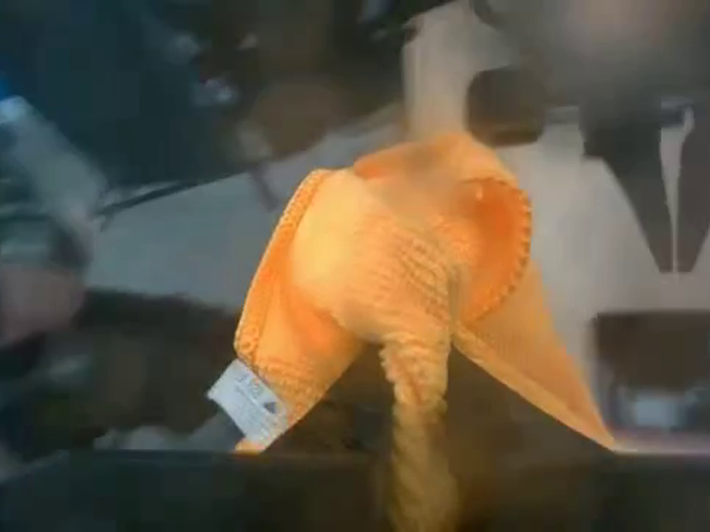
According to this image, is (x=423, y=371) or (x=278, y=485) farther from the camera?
(x=423, y=371)

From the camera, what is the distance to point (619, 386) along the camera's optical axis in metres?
0.265

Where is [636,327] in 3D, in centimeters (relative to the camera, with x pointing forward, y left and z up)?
(28.1, -16.6, -3.6)

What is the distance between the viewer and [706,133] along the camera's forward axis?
0.727ft

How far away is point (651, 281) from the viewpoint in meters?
0.295

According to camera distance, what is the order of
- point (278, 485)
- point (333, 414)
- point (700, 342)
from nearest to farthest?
point (278, 485), point (333, 414), point (700, 342)

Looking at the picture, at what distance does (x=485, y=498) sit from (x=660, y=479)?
29mm

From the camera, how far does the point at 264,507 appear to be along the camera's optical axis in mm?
37

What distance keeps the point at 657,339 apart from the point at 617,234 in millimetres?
82

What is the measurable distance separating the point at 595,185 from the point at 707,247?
87 millimetres

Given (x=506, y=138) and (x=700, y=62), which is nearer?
(x=700, y=62)

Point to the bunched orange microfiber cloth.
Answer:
[400,281]

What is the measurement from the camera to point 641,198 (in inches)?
9.29

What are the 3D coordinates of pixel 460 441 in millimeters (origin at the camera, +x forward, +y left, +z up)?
(69, -15, -25)

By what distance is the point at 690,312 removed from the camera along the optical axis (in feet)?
0.902

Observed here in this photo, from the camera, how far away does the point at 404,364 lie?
88mm

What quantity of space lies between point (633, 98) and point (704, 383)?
0.501 ft

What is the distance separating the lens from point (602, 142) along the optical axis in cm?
24.0
